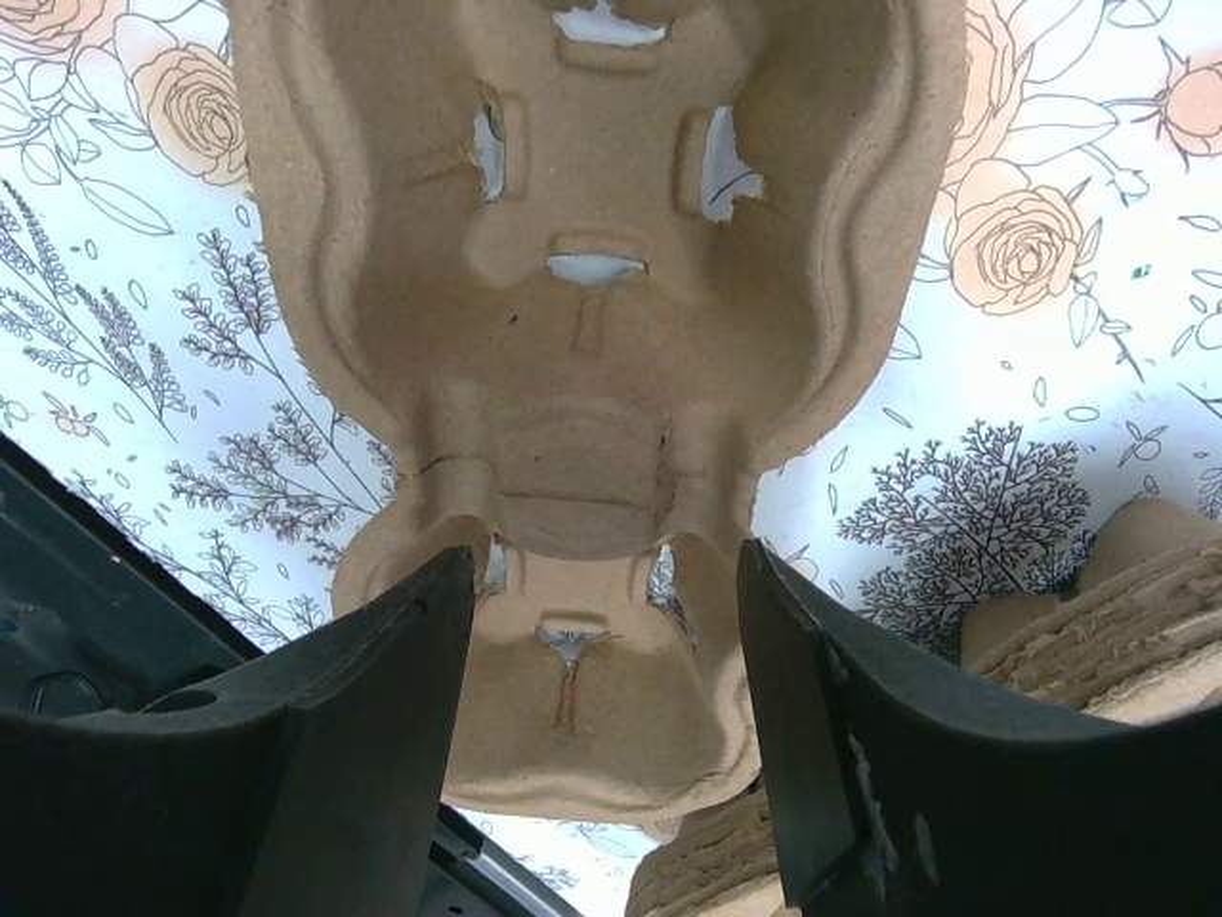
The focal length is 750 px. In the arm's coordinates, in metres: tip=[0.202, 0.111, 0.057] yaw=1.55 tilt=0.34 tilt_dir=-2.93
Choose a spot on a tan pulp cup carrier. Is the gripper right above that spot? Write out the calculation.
Tan pulp cup carrier: pixel (575, 430)
Spot straight below the gripper: (608, 536)
Error right in the picture ≈ -0.007 m
Error up in the picture ≈ 0.023 m
Picture right, in the arm's axes = (cos(yaw), sin(yaw)) = (cos(1.55), sin(1.55)) = (0.021, 1.000)
Picture up, in the arm's axes = (-sin(yaw), cos(yaw)) = (-1.000, 0.021)
Move = error right · picture right + error up · picture up = -0.007 · (0.021, 1.000) + 0.023 · (-1.000, 0.021) = (-0.023, -0.007) m
Target = tip + move = (0.202, 0.111) + (-0.023, -0.007) = (0.179, 0.104) m
Distance to move = √((-0.023)² + (-0.007)²) = 0.024 m
Lined up (within 0.02 m)? 0.024 ≥ 0.02, so no
